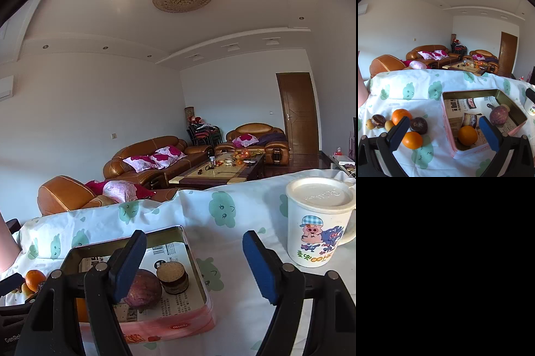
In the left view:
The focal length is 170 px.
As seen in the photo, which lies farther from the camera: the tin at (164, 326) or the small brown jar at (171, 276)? The small brown jar
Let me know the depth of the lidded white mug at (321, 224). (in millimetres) Approx. 119mm
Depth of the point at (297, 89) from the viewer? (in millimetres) Approx. 2871mm
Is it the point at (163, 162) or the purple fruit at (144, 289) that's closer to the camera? The purple fruit at (144, 289)
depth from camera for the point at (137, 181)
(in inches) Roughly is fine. Approx. 79in
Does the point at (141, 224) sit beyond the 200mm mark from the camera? Yep
